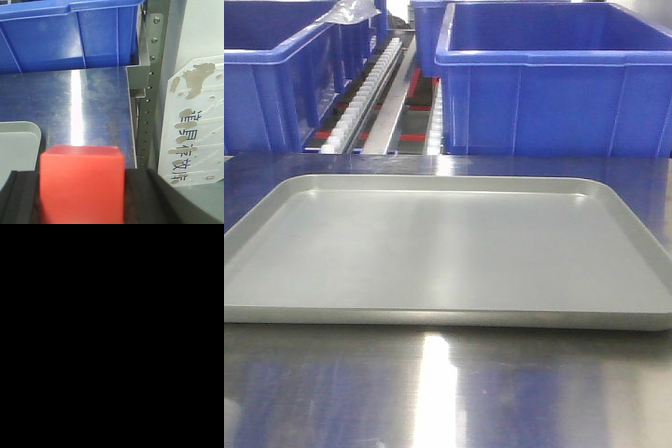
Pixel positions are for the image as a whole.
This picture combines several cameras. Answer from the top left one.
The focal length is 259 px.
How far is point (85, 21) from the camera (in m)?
0.431
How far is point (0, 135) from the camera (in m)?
0.415
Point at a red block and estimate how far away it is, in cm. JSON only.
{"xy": [82, 189], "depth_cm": 10.2}
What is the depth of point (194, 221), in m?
0.076
